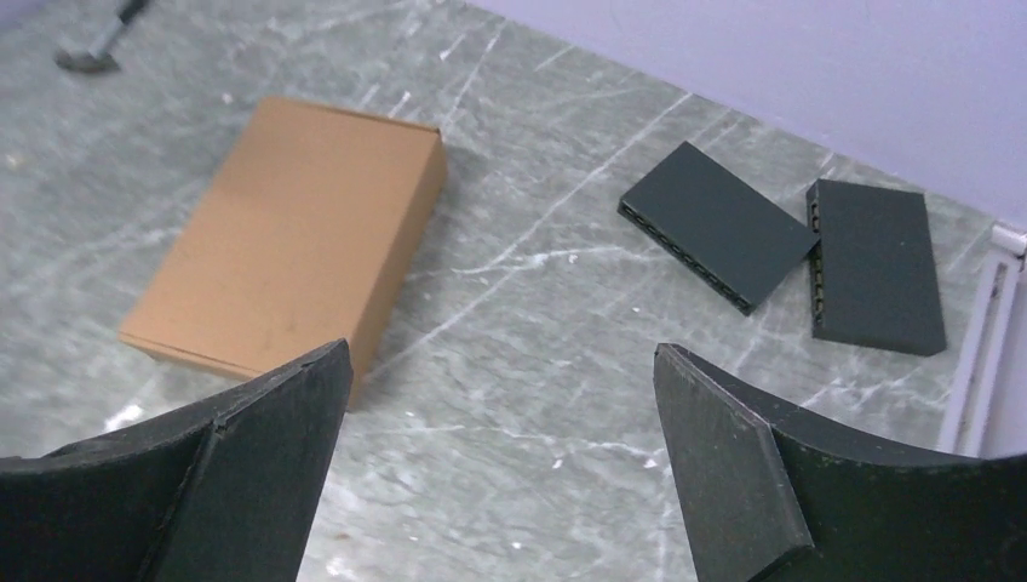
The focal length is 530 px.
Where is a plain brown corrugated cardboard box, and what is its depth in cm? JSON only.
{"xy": [276, 281], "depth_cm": 42.6}
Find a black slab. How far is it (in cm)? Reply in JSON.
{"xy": [736, 239], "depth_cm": 48.1}
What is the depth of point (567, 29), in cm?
61.6
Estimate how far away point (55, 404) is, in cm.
44.9
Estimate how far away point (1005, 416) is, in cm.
43.9
